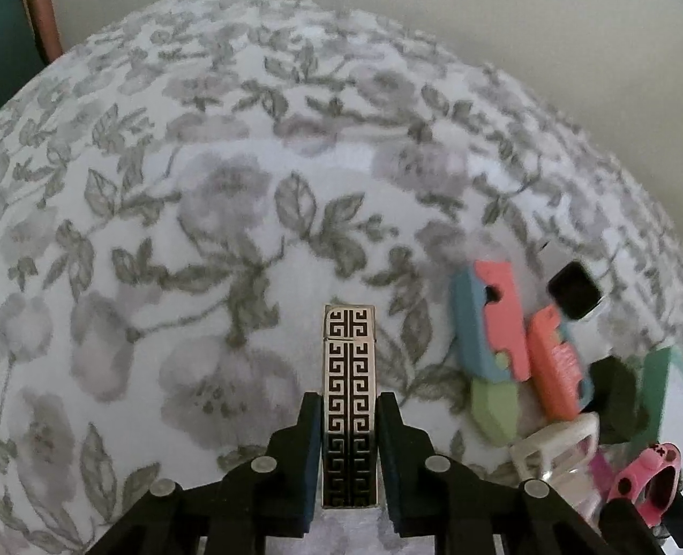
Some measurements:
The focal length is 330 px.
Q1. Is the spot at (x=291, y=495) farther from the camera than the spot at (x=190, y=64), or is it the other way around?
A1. The spot at (x=190, y=64)

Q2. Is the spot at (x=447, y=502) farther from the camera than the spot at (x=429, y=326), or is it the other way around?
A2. The spot at (x=429, y=326)

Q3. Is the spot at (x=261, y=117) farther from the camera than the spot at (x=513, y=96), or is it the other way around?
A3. The spot at (x=513, y=96)

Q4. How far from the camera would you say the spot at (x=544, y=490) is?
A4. 58 mm

